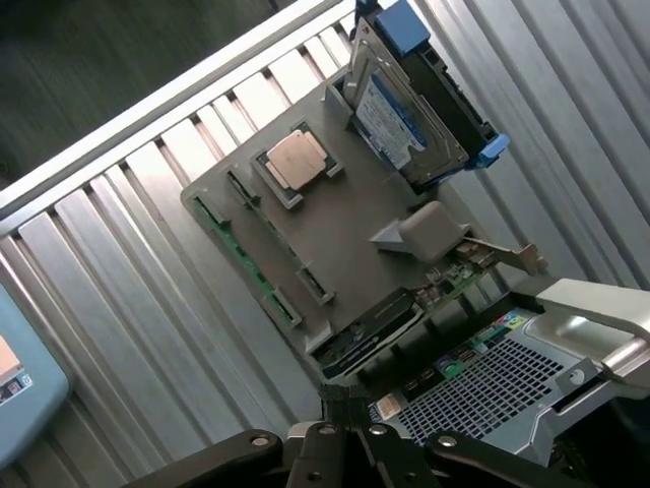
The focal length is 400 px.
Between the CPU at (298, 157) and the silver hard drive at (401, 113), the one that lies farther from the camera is the CPU.
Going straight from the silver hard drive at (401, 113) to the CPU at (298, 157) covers 122 millimeters.
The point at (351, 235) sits 370 millimeters from the camera.
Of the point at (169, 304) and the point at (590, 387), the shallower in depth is the point at (590, 387).
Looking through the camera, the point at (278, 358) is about 379 millimeters away.
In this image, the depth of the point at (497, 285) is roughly 386 millimeters.
